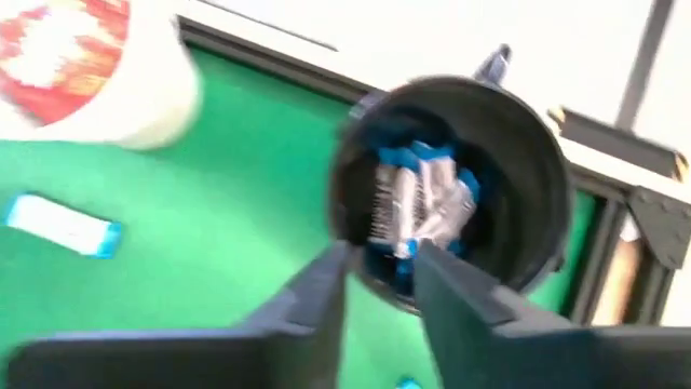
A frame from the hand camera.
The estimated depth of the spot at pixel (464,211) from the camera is 30 centimeters.
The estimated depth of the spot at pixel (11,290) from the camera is 31 centimeters.
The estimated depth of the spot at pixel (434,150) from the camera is 30 centimeters.
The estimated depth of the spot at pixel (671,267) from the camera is 30 centimeters.
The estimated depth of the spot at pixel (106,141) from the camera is 27 centimeters.
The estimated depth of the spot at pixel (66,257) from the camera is 32 centimeters.
